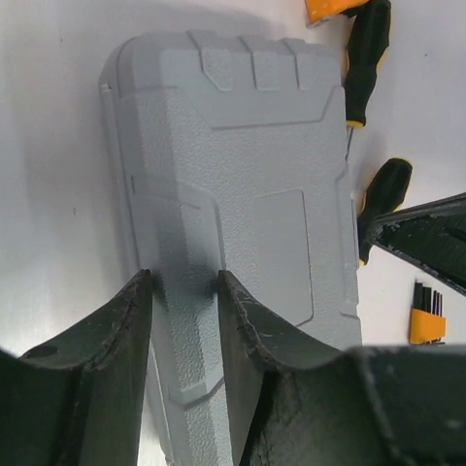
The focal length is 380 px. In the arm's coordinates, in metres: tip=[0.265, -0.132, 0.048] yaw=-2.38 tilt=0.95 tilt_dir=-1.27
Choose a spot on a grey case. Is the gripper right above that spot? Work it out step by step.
Grey case: at (226, 126)
Spot straight below the gripper: (183, 280)
Gap right in the image ≈ 0.016 m
Gap up in the image ≈ 0.061 m
Image right, in the arm's axes = (cos(yaw), sin(yaw)) = (cos(-2.38), sin(-2.38)) = (-0.724, -0.690)
Image up, in the arm's axes = (-sin(yaw), cos(yaw)) = (0.690, -0.724)
Move = gap right × image right + gap up × image up = 0.016 × (-0.724, -0.690) + 0.061 × (0.690, -0.724) = (0.031, -0.055) m
Goal = tip + move = (0.265, -0.132) + (0.031, -0.055) = (0.296, -0.187) m
Length of the move = √(0.031² + (-0.055)²) = 0.063 m
Lined up (within 0.02 m)? 0.063 ≥ 0.02, so no
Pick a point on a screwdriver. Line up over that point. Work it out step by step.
Screwdriver: at (368, 43)
Spot straight below the gripper: (183, 280)
Gap right in the image ≈ 0.153 m
Gap up in the image ≈ 0.134 m
Image right, in the arm's axes = (cos(yaw), sin(yaw)) = (cos(-2.38), sin(-2.38)) = (-0.724, -0.690)
Image up, in the arm's axes = (-sin(yaw), cos(yaw)) = (0.690, -0.724)
Move = gap right × image right + gap up × image up = 0.153 × (-0.724, -0.690) + 0.134 × (0.690, -0.724) = (-0.018, -0.203) m
Goal = tip + move = (0.265, -0.132) + (-0.018, -0.203) = (0.247, -0.335) m
Length of the move = √((-0.018)² + (-0.203)²) = 0.204 m
Lined up to begin with (within 0.02 m)? 0.204 ≥ 0.02, so no
